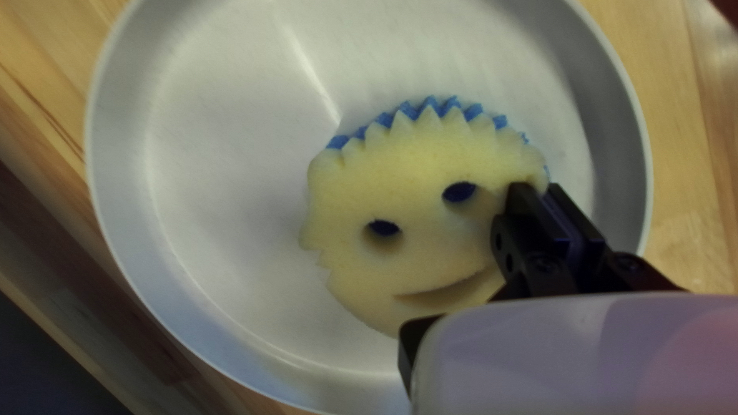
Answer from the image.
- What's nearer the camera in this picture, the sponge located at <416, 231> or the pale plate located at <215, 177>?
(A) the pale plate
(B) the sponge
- (B) the sponge
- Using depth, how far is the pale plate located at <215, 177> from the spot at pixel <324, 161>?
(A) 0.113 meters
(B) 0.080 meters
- (B) 0.080 meters
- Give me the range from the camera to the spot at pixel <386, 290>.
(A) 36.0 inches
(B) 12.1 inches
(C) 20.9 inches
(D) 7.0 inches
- (D) 7.0 inches
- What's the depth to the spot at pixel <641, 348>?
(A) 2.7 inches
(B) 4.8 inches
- (A) 2.7 inches
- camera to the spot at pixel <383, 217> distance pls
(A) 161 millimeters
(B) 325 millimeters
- (A) 161 millimeters
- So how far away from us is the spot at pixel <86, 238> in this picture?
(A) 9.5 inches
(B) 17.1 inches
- (A) 9.5 inches
